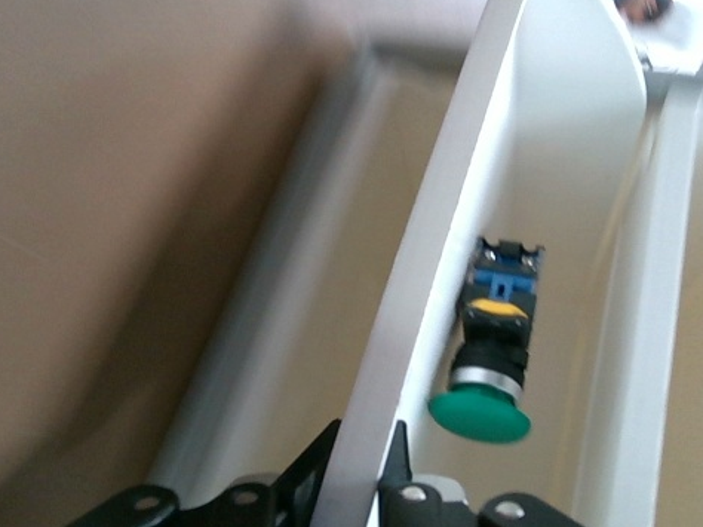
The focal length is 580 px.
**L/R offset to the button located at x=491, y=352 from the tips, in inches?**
1.7 in to the right

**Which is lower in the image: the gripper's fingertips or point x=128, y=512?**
point x=128, y=512

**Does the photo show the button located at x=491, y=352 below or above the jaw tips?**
above

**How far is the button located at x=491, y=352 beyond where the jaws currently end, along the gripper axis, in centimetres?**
3.8 cm

